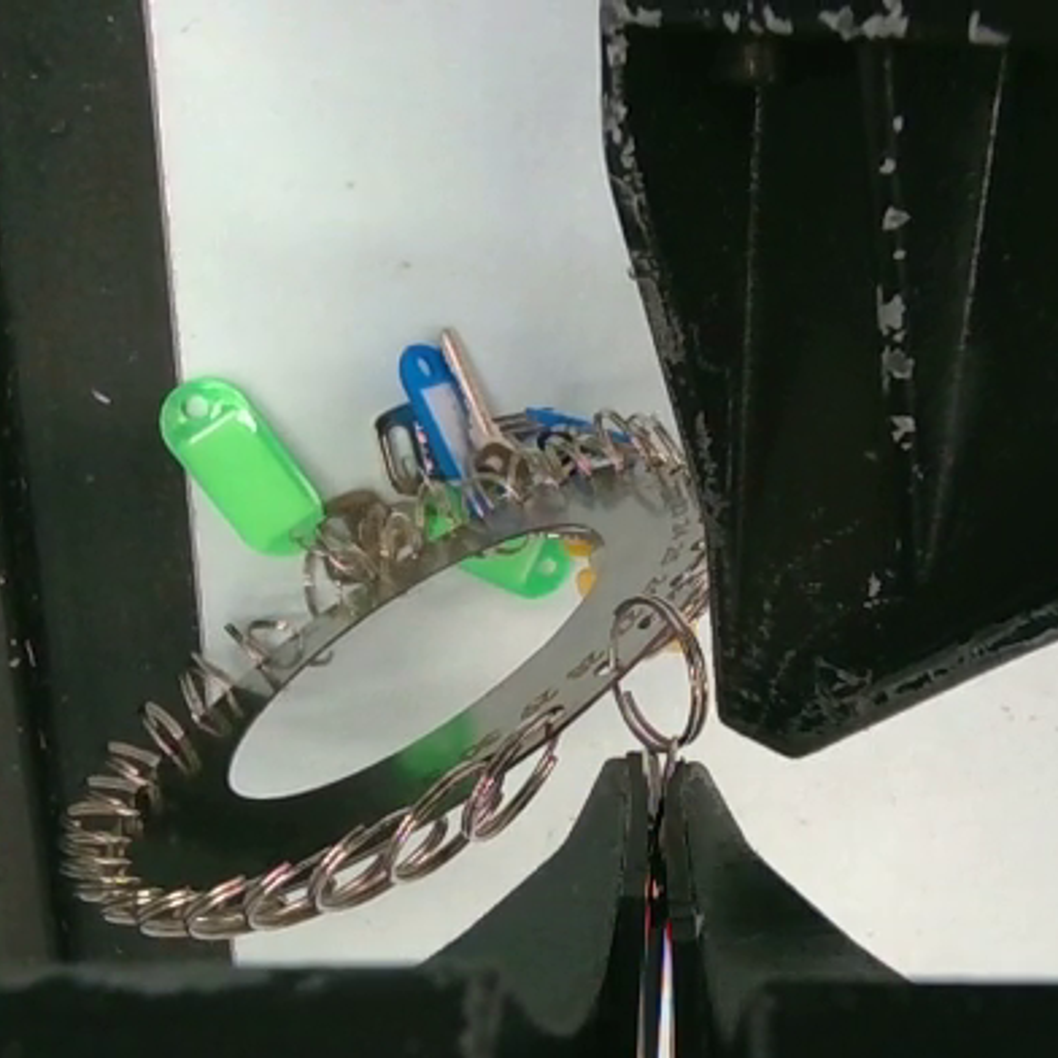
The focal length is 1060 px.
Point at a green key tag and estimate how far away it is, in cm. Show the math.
Pixel: (219, 438)
Opposite edges: (180, 387), (303, 541)
Apparent span = sqrt((303 - 180)**2 + (541 - 387)**2) = 197 px
True span ~ 4.7 cm
Distance from the camera = focal length * true span / apparent span = 1060 * 4.7 / 197 = 25.3 cm
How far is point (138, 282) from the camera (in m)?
0.26
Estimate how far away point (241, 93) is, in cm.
25.5
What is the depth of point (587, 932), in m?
0.09
